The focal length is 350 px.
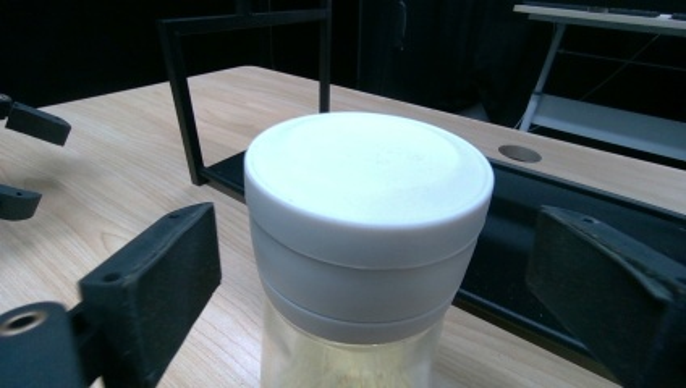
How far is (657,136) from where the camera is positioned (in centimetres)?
131.5

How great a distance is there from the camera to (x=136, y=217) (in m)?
0.270

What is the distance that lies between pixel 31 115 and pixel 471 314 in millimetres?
342

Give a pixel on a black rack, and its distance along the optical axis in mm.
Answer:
(183,102), 264 mm

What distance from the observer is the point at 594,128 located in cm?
141.7

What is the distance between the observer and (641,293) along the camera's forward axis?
0.062 metres

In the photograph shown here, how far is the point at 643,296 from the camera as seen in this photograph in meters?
0.061

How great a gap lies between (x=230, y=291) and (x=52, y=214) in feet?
0.556

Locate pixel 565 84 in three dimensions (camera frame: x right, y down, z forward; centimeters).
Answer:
(93.1, -45.5, 145.8)

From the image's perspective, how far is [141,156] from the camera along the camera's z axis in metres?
0.352

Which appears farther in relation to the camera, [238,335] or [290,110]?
[290,110]

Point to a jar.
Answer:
[364, 243]

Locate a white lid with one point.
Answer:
[368, 172]

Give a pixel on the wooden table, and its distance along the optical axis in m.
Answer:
[122,162], 0.340 m

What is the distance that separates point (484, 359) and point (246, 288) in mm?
144

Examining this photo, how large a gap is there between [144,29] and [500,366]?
50.53 inches

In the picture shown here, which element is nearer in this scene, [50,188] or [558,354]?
[558,354]

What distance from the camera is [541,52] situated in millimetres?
1390

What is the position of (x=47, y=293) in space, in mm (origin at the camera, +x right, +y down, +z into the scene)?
(-176, 60, 209)

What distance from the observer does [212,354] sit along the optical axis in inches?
7.16
